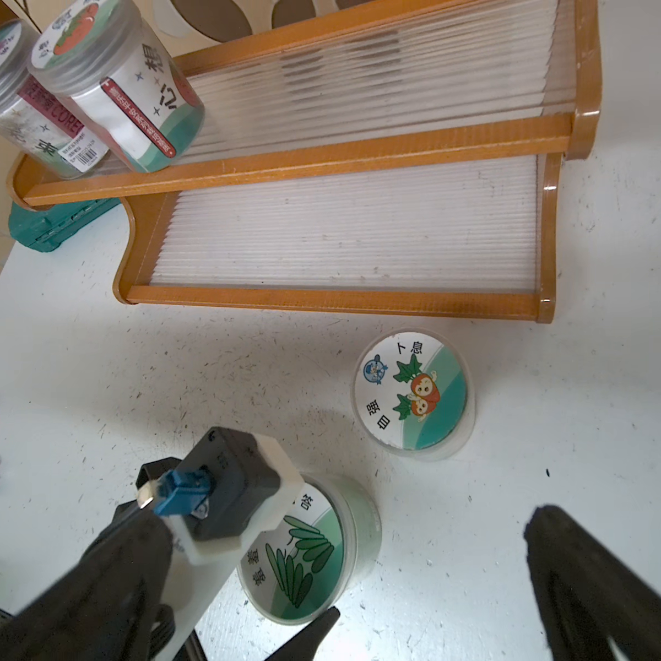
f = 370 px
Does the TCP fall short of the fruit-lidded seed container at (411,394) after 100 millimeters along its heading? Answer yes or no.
yes
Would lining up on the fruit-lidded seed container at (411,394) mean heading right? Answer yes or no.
yes
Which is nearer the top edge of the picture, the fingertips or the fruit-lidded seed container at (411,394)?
the fruit-lidded seed container at (411,394)
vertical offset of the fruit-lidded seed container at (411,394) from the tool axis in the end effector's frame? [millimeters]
63 millimeters down
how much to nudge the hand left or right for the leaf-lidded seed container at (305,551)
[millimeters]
23 millimeters left
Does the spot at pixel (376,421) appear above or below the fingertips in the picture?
above
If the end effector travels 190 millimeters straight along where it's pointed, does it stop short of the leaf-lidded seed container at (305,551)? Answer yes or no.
no
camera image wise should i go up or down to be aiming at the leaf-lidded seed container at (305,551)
down
